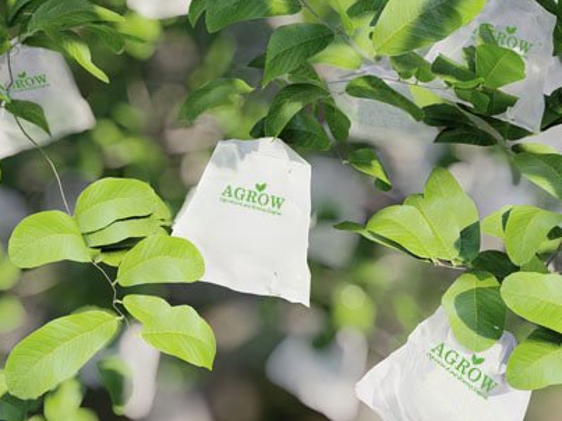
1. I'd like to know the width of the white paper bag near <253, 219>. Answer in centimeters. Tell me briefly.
Looks like 16 cm.
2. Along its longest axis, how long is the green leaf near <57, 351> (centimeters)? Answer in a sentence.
It comes to about 13 cm.
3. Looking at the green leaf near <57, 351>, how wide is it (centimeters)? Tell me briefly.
Around 6 cm, I'd say.
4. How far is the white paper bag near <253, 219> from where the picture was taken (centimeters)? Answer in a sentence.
It's 128 cm away.
